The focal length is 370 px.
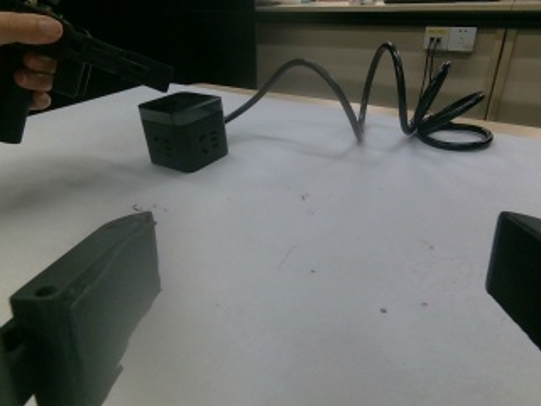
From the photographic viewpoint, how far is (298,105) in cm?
50.0

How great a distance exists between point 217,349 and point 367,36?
1.534 meters

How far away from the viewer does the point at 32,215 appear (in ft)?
0.965

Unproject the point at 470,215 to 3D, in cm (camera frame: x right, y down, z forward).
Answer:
(14.1, 0.9, 25.1)

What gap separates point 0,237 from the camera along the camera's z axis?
0.271m

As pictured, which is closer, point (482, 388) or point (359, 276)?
point (482, 388)

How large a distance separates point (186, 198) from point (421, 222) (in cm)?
18.0

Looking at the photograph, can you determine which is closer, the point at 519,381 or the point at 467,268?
the point at 519,381

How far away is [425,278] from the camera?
0.666 feet

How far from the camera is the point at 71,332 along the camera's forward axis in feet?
0.196

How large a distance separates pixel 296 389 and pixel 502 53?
4.897 feet

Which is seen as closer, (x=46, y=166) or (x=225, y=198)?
(x=225, y=198)

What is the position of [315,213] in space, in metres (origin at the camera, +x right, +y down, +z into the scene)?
(0.033, 0.008, 0.268)

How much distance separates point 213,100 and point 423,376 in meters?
0.277

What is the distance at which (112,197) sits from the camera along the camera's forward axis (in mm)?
312

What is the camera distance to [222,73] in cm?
133.7

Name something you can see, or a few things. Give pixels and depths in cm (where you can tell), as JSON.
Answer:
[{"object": "cube", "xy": [183, 131], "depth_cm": 32.1}, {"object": "coiled cable", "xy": [450, 114]}]

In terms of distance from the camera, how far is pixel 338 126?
422 millimetres
